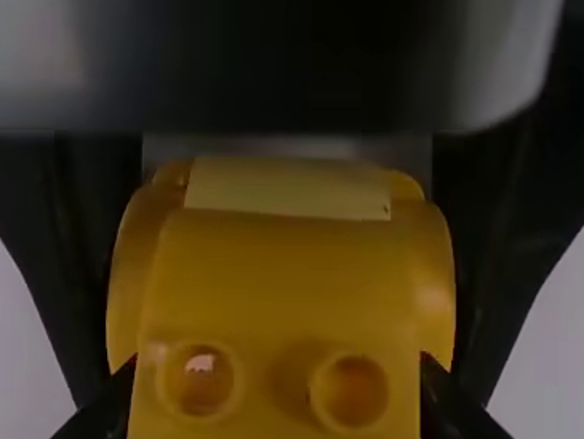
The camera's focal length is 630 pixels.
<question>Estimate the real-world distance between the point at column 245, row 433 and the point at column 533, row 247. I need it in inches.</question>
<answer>1.9 inches.</answer>
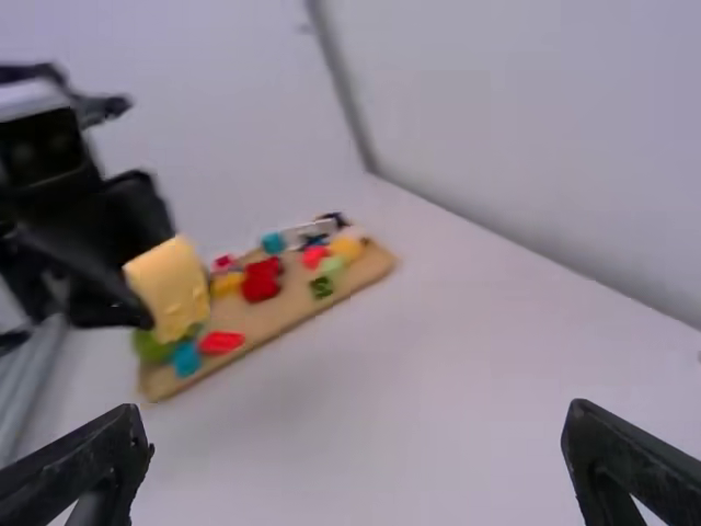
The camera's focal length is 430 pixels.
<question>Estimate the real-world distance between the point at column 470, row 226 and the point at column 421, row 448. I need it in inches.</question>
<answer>14.0 inches.</answer>
